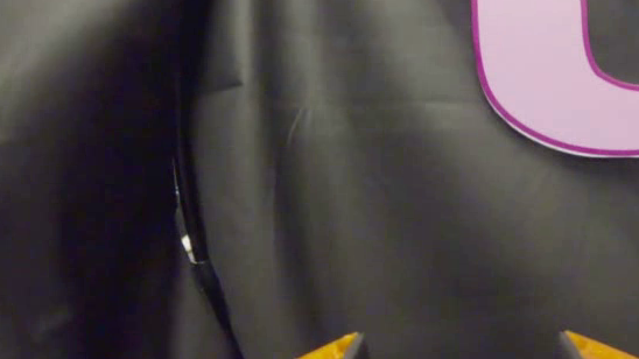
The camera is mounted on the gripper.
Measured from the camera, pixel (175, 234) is 36.1 centimetres away.
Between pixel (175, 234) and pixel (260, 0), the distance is 25.9 centimetres.
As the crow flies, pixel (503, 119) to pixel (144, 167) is 31.4 centimetres.
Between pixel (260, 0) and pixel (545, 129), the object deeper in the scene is pixel (260, 0).
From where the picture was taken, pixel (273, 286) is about 34.3 centimetres away.
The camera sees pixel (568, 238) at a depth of 26.9 centimetres.
